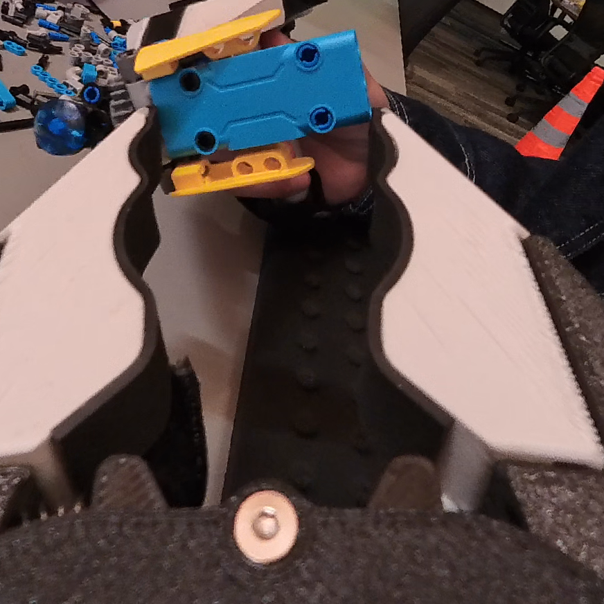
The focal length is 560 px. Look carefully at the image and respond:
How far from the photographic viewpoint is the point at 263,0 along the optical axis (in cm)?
18.1

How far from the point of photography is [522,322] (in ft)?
0.27

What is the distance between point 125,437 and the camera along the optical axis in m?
0.07

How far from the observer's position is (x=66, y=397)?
7.0 centimetres

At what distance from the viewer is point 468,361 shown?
0.08 metres

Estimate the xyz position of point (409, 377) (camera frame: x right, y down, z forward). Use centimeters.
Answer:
(1.3, 0.8, 7.5)

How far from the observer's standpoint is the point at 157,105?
0.447 feet

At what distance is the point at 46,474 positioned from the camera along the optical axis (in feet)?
0.22

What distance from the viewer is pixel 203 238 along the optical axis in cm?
31.9

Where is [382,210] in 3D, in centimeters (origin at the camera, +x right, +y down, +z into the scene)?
(1.5, -1.9, 10.7)

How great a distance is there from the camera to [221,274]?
1.010 feet
